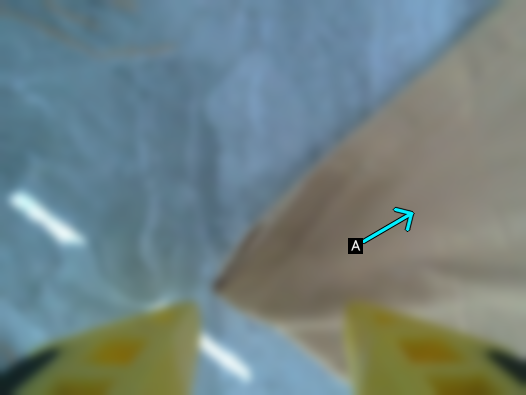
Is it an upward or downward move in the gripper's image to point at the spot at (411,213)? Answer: up
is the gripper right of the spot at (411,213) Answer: no
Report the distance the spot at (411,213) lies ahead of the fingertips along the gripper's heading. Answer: around 1.3 in
